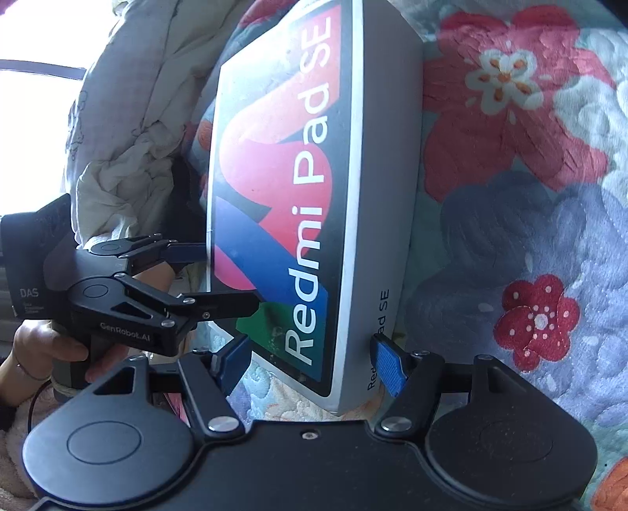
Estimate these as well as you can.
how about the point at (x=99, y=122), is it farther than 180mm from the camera Yes
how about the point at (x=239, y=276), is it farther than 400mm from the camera No
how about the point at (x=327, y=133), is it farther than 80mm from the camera Yes
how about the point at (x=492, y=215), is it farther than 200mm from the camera No
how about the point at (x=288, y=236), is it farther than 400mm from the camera No
